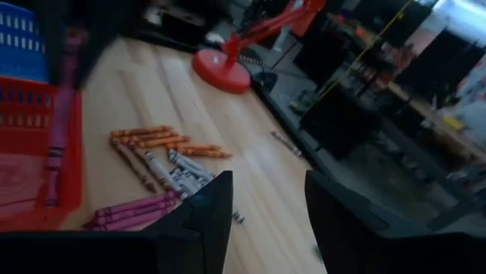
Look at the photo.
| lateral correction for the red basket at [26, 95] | left 22.9 centimetres |
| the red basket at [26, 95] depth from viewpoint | 24.2 centimetres |
